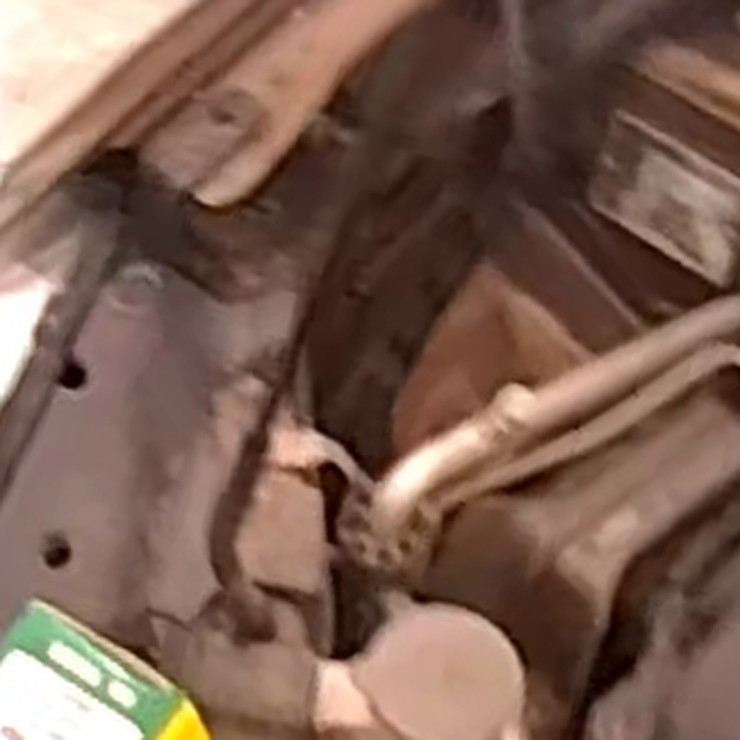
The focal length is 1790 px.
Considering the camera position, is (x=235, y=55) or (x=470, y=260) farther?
(x=470, y=260)

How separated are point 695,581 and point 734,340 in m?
0.154

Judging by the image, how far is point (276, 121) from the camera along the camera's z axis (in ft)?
2.657

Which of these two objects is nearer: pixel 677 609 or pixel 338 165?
pixel 677 609

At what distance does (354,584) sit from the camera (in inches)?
31.20

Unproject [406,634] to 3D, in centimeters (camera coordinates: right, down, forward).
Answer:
(1.3, 10.1, 70.0)

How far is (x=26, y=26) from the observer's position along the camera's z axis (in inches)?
88.66

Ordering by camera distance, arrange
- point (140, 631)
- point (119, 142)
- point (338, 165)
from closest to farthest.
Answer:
point (140, 631) → point (119, 142) → point (338, 165)

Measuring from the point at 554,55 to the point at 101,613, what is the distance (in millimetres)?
348

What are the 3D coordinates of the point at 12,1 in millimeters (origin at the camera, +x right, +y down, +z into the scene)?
(-463, -477, 2276)

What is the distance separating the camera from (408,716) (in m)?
0.699

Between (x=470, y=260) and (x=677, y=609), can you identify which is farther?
(x=470, y=260)

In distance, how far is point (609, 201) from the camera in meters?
0.913

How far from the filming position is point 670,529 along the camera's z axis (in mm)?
810

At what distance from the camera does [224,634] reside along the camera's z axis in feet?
2.353

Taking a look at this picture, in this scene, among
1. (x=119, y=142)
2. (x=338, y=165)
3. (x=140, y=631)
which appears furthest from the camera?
(x=338, y=165)

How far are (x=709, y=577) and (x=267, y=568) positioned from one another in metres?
0.184

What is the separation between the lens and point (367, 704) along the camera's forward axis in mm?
704

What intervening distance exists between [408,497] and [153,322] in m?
0.136

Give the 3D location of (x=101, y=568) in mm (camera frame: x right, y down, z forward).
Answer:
(-110, 80, 732)

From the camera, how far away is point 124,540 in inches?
29.04

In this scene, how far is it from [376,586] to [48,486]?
0.151 m

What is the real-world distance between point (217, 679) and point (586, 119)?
1.177ft
